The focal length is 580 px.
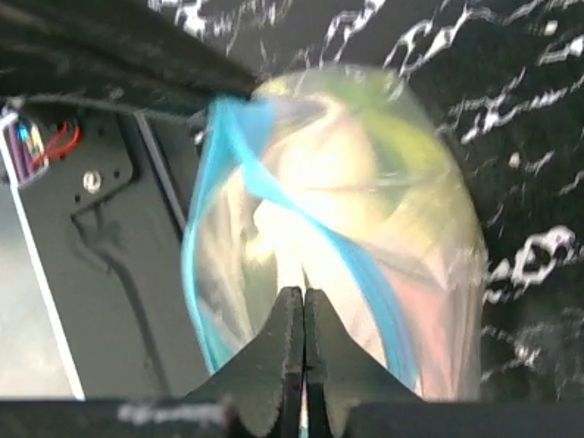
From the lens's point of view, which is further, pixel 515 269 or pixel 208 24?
pixel 208 24

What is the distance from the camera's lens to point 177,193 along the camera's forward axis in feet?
1.467

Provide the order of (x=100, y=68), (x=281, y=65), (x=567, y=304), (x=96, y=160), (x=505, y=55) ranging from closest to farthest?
(x=100, y=68) < (x=567, y=304) < (x=505, y=55) < (x=281, y=65) < (x=96, y=160)

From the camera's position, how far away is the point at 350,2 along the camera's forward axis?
1.374 feet

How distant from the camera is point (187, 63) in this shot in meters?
0.102

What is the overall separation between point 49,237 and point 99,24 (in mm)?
423

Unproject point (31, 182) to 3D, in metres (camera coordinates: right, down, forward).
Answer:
(-0.218, -0.030, 0.487)

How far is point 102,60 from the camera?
9.4 cm

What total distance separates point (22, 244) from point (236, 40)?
245 millimetres

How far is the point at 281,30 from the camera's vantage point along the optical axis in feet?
1.425

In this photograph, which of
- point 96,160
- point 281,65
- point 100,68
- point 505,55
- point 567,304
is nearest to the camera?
point 100,68

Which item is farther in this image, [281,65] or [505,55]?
[281,65]

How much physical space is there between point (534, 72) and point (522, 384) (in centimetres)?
19.8

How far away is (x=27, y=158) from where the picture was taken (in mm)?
498

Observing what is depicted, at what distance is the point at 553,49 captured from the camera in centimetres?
36.6

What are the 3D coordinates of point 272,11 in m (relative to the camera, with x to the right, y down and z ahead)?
(-0.014, -0.158, 0.439)

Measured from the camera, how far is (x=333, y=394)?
0.261ft

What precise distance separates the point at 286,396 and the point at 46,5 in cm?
6.4

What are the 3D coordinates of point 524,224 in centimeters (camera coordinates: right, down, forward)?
(14.6, 0.3, 35.7)

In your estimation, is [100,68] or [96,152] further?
[96,152]

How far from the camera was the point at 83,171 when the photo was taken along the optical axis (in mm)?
465

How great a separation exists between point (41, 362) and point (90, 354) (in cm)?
4.7
